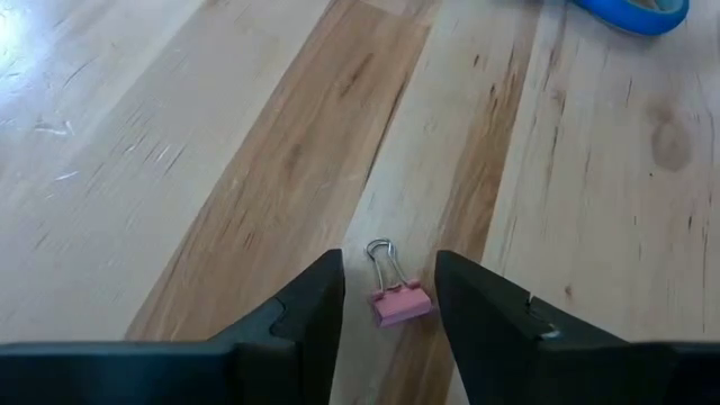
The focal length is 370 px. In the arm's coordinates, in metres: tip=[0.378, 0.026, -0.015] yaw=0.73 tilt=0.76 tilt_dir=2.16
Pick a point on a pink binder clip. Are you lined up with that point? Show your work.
Pink binder clip: pixel (401, 303)
Spot straight below the gripper: (393, 272)
Error right in the picture ≈ 0.002 m
Error up in the picture ≈ -0.010 m
Picture right, in the arm's axes = (cos(yaw), sin(yaw)) = (cos(0.73), sin(0.73)) = (0.745, 0.667)
Picture up, in the arm's axes = (-sin(yaw), cos(yaw)) = (-0.667, 0.745)
Move = error right × picture right + error up × picture up = 0.002 × (0.745, 0.667) + (-0.010) × (-0.667, 0.745) = (0.008, -0.006) m
New position = tip + move = (0.378, 0.026) + (0.008, -0.006) = (0.386, 0.020) m
Length of the move = √(0.008² + (-0.006)²) = 0.010 m
Lined up (within 0.02 m)? 0.010 < 0.02, so yes
